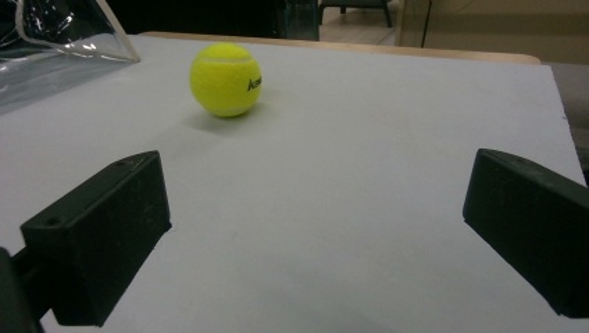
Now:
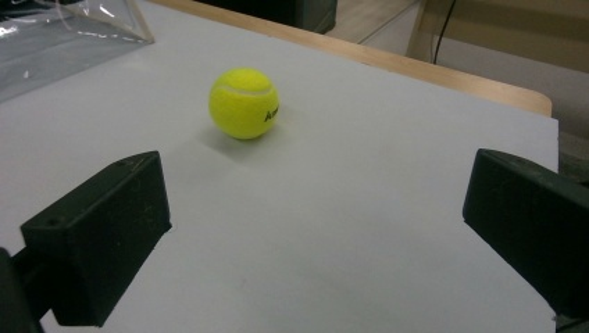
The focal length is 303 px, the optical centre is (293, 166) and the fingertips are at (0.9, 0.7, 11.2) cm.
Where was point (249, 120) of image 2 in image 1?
[231, 88]
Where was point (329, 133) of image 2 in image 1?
[318, 103]
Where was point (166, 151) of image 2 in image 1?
[153, 139]
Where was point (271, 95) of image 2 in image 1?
[252, 63]
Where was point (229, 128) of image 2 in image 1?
[212, 101]
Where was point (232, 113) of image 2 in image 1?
[213, 82]
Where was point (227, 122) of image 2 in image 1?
[208, 94]
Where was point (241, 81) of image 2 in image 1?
[218, 50]
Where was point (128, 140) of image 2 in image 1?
[118, 134]
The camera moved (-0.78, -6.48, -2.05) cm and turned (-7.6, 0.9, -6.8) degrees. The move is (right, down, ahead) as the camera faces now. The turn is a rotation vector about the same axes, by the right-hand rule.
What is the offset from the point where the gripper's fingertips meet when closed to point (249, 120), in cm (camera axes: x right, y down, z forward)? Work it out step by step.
Same point in image 1: (231, 88)
Lens distortion: small
Without the rotation = (231, 88) rotated by (7.6, -0.9, 6.8) degrees = (236, 36)
Disparity in y = 36 − 120 = -84 px
Pixels from centre = 36 − 166 = -130 px
Depth = (focal length × move down − pixels from centre × move ahead) ÷ disparity = (303 × (-6.48) − (-130) × (-2.05)) ÷ (-84) = (-1963.44 − 266.5) ÷ (-84) = -2229.94 ÷ (-84) = 26.5 cm
Right of the camera = (x − centre x) × depth ÷ focal length = (249 − 293) × 26.5 ÷ 303 = -3.8 cm
Down from the camera = (y − centre y) × depth ÷ focal length = (120 − 166) × 26.5 ÷ 303 = -4.0 cm
From the fingertips = (right, down, depth) − fingertips = (-3.8, -4.0, 26.5) − (0.9, 0.7, 11.2) = (-4.7, -4.7, 15.3) cm
If I closed now, would that point be between the fingertips? no
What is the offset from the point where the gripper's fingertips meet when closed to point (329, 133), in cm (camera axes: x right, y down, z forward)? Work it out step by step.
Same point in image 1: (318, 103)
Lens distortion: small
Without the rotation = (318, 103) rotated by (7.6, -0.9, 6.8) degrees = (324, 63)
Disparity in y = 63 − 133 = -70 px
Pixels from centre = 63 − 166 = -103 px
Depth = (focal length × move down − pixels from centre × move ahead) ÷ disparity = (303 × (-6.48) − (-103) × (-2.05)) ÷ (-70) = (-1963.44 − 211.15) ÷ (-70) = -2174.59 ÷ (-70) = 31.1 cm
Right of the camera = (x − centre x) × depth ÷ focal length = (329 − 293) × 31.1 ÷ 303 = 3.7 cm
Down from the camera = (y − centre y) × depth ÷ focal length = (133 − 166) × 31.1 ÷ 303 = -3.4 cm
From the fingertips = (right, down, depth) − fingertips = (3.7, -3.4, 31.1) − (0.9, 0.7, 11.2) = (2.8, -4.1, 19.9) cm
If I closed now, would that point be between the fingertips? no
